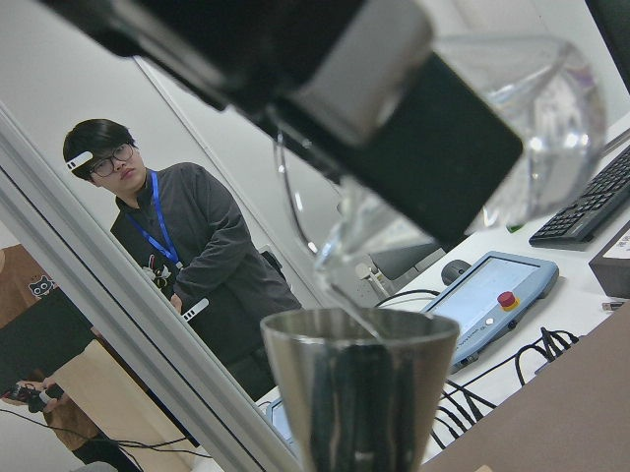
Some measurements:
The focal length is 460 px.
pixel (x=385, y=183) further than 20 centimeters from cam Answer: nope
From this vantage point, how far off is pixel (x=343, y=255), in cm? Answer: 21.0 centimeters
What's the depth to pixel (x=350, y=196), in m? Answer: 0.184 meters
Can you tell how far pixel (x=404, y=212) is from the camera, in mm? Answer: 108 millimeters
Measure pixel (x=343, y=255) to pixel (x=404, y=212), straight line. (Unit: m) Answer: 0.103 meters
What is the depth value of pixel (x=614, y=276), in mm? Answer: 694 millimeters
